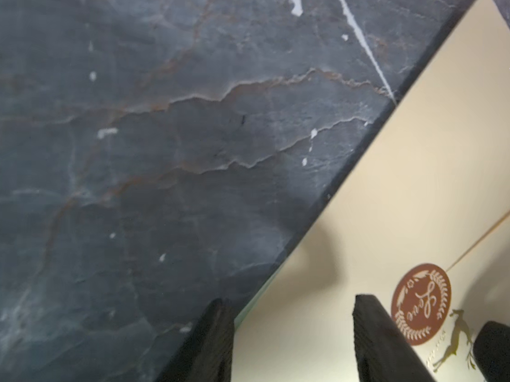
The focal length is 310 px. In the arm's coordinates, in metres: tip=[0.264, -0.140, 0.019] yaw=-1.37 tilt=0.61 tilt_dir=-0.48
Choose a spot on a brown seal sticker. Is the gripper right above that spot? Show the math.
Brown seal sticker: at (421, 302)
Where the gripper would land: (282, 304)
Offset right in the image: about 0.061 m
Offset up in the image: about -0.010 m
Image right, in the arm's axes = (cos(yaw), sin(yaw)) = (cos(-1.37), sin(-1.37)) = (0.199, -0.980)
Image up, in the arm's axes = (-sin(yaw), cos(yaw)) = (0.980, 0.199)
Move = offset right * image right + offset up * image up = 0.061 * (0.199, -0.980) + (-0.010) * (0.980, 0.199) = (0.002, -0.062) m
New position = tip + move = (0.264, -0.140) + (0.002, -0.062) = (0.266, -0.202) m
Distance to move = sqrt(0.002^2 + (-0.062)^2) = 0.062 m
Lined up (within 0.02 m)? 0.062 >= 0.02, so no
